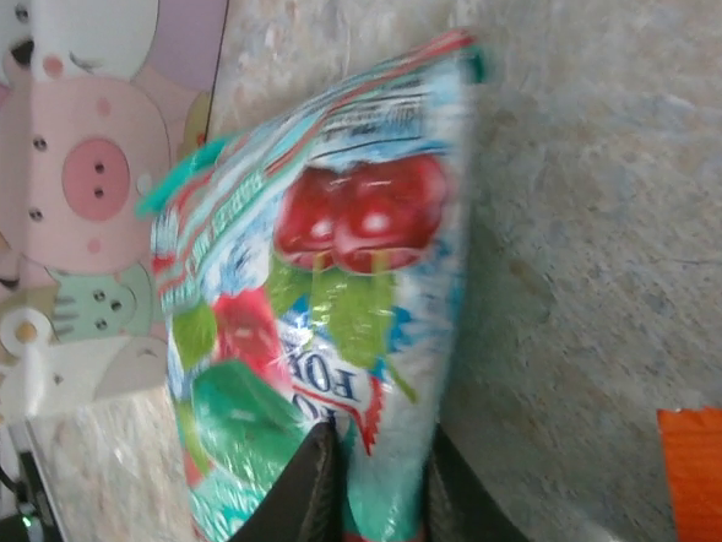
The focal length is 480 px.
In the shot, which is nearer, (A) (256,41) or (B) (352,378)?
(B) (352,378)

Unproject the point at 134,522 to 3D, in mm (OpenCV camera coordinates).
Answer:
(-133, 148, 280)

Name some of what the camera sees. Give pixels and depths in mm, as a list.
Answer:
- foil (326, 285): 82 mm

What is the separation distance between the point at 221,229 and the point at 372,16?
0.06 meters

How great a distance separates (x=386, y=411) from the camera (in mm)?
76

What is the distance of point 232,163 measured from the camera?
11.8cm

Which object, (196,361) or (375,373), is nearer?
(375,373)

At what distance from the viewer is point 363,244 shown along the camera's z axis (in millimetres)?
76

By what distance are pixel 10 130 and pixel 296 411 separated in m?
0.12

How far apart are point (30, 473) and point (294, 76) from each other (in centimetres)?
55.4

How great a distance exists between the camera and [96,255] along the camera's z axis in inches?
6.64

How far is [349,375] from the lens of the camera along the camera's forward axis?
8.0 cm

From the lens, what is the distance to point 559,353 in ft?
0.29

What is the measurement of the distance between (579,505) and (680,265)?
0.156 ft

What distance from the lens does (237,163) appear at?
0.12m

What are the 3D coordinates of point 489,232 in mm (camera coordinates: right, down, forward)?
(26, -8, 98)

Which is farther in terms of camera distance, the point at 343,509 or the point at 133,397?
the point at 133,397

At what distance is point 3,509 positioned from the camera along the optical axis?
463 millimetres
